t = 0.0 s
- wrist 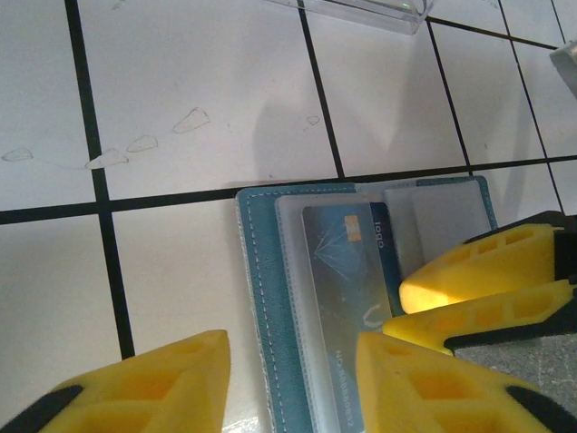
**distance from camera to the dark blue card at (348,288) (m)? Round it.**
roughly 0.14 meters

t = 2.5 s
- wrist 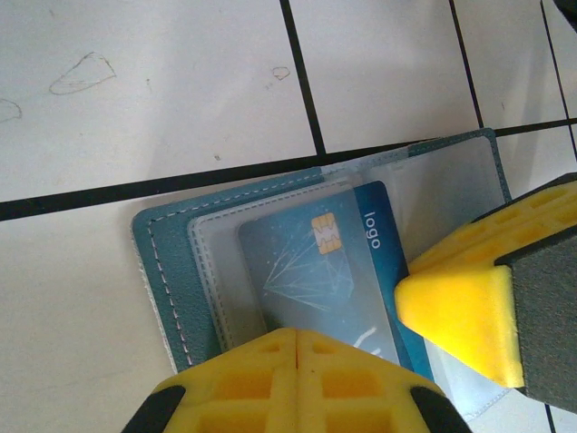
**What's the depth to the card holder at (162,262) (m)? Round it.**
roughly 0.08 meters

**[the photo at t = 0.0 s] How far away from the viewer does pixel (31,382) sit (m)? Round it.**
roughly 0.10 meters

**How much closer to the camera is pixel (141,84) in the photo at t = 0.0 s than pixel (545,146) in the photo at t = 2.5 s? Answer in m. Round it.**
0.07 meters

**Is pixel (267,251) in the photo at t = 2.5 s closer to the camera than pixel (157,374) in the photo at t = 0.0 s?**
no

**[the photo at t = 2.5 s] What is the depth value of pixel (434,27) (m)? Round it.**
roughly 0.16 meters

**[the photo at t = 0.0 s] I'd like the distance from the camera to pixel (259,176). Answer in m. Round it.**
roughly 0.14 meters

